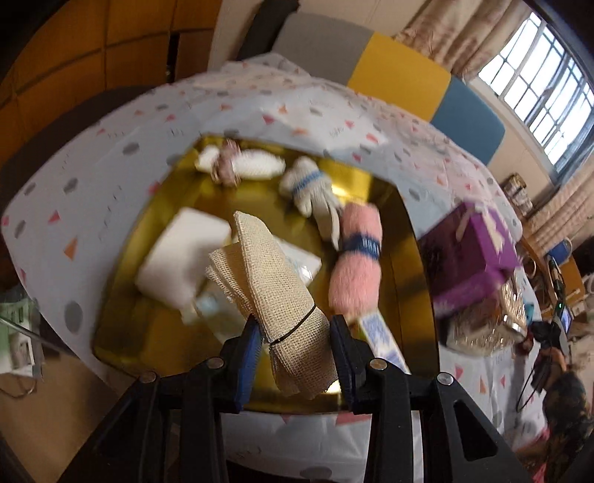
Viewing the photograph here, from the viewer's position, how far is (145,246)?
0.176 metres

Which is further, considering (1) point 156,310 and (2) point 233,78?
(2) point 233,78

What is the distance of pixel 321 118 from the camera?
16.86 inches

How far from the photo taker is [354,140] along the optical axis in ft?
1.445

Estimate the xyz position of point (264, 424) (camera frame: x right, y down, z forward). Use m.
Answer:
(-0.025, 0.137, 0.153)

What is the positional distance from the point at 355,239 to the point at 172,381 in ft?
0.646

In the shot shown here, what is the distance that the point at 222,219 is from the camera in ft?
0.811

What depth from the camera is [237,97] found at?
0.399 m

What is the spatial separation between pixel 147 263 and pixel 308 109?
1.511ft

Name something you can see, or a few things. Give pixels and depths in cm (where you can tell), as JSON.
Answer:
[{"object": "tied mesh roll", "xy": [274, 290]}, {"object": "gold tray", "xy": [408, 260], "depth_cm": 24.4}]

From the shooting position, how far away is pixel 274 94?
1.421ft

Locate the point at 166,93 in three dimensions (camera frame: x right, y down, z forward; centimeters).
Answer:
(-33.6, -43.4, 40.7)

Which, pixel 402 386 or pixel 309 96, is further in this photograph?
pixel 309 96

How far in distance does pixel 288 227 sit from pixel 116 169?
0.278 meters

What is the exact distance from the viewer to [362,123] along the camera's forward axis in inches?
19.25

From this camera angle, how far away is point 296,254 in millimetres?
220

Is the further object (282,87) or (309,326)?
(282,87)

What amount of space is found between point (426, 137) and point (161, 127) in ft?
2.770
